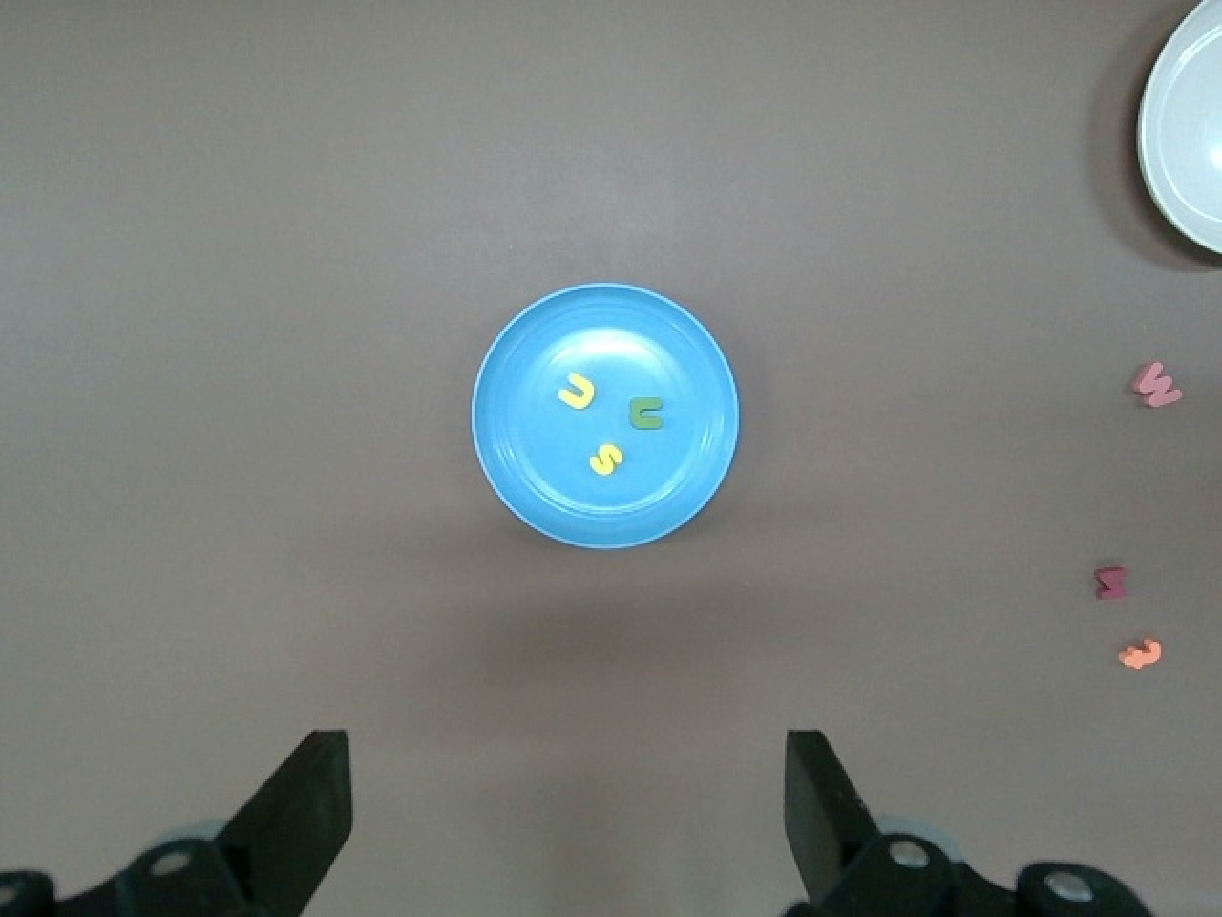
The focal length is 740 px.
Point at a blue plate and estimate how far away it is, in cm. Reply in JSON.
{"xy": [604, 405], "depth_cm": 56.6}
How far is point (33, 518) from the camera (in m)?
0.58
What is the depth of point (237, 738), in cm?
61.2
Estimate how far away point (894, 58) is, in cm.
53.2
